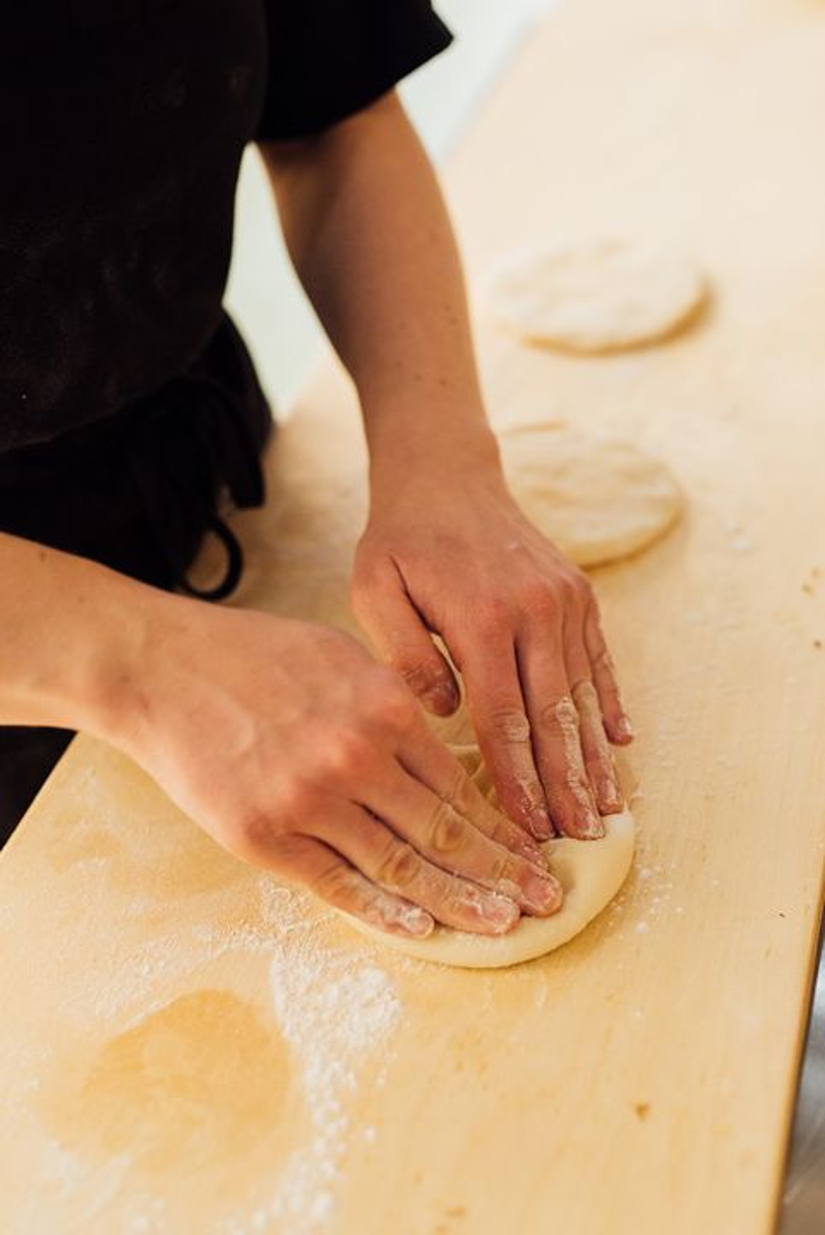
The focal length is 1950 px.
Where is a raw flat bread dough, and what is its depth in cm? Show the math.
Location: (532, 935)
Opposite edges: (415, 956), (632, 843)
Span in the image = sqrt((632 - 415)^2 + (956 - 843)^2) = 245 px
Physical span: about 9.0 cm
Depth = focal length * physical span / span in the image = 1950 * 9.0 / 245 = 71.6 cm
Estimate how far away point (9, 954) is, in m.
0.736
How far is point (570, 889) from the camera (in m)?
0.722
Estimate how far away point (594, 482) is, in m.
0.928
